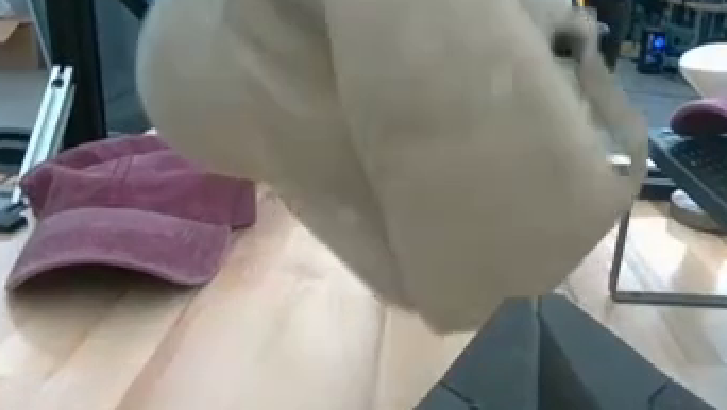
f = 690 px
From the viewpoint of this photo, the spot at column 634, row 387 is 7 centimeters away.
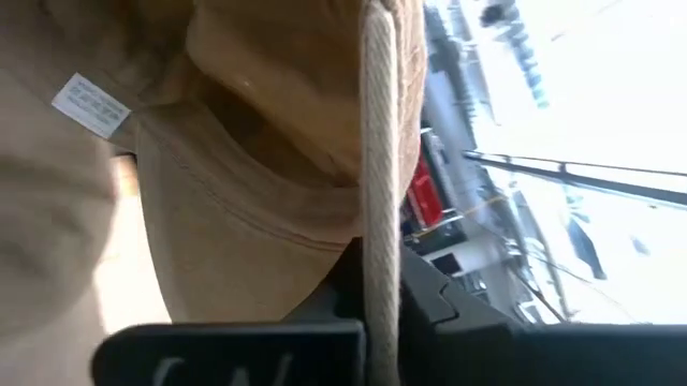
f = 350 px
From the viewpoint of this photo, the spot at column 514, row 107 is 386 centimeters away.
